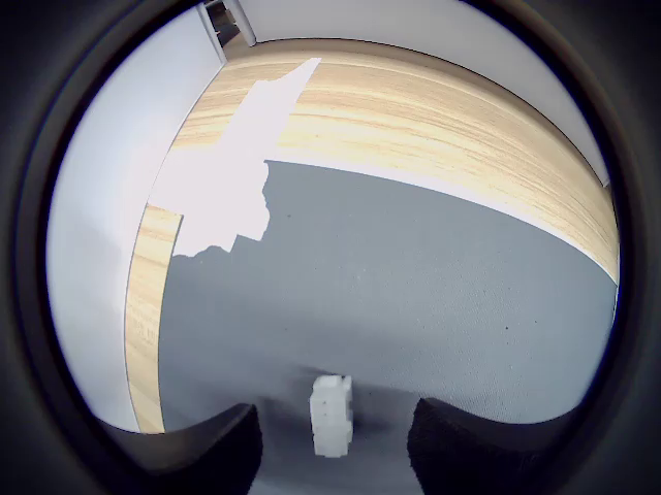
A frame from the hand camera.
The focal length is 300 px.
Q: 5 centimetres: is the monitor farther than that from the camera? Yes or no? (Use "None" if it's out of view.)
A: None
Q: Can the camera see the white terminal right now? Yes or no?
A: Yes.
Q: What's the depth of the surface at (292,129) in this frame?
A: The camera depth at the surface at (292,129) is 11.7 centimetres.
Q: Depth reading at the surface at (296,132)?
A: The estimated depth of the surface at (296,132) from the camera is 11.6 centimetres.
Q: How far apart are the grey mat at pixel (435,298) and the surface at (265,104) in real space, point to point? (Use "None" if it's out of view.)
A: The grey mat at pixel (435,298) and the surface at (265,104) are 11.6 centimetres apart.
